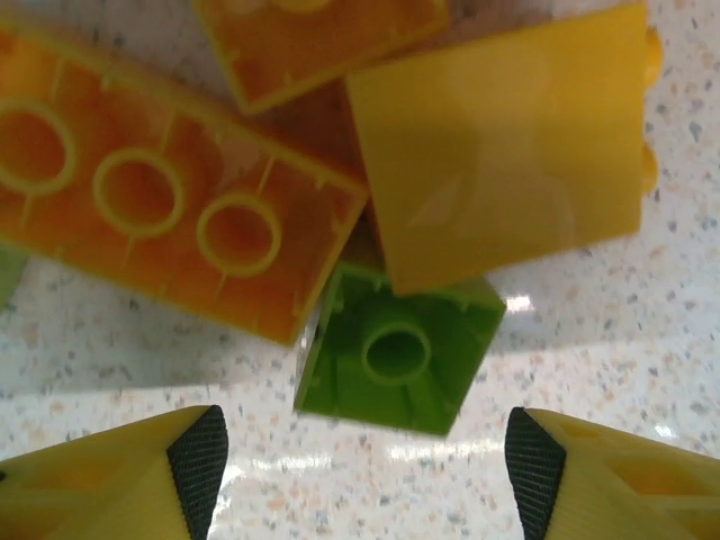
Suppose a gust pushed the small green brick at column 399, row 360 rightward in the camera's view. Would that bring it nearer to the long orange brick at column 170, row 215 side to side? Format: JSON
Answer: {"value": "no"}
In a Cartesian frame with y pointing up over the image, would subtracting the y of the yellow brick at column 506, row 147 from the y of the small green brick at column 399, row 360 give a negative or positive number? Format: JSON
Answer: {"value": "negative"}
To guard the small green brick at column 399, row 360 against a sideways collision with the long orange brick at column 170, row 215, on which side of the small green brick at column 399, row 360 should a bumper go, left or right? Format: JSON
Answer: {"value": "left"}
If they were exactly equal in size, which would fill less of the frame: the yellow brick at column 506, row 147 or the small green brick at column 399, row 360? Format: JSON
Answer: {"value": "the small green brick"}
